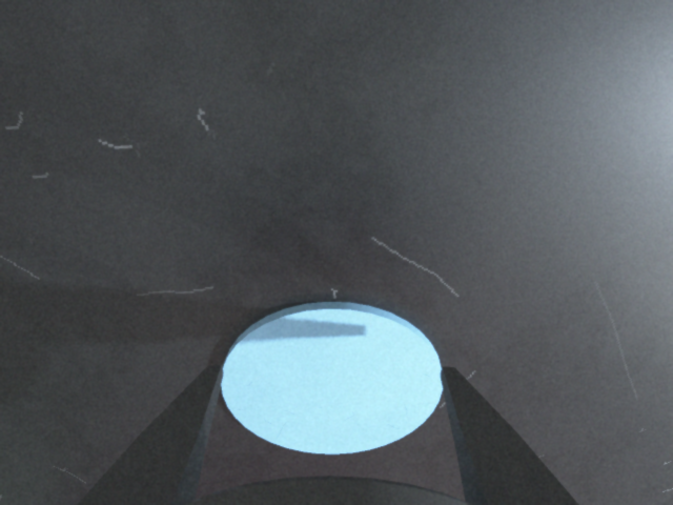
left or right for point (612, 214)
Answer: right
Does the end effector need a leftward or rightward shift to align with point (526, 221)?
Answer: right
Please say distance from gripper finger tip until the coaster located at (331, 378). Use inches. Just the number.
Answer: 1.3
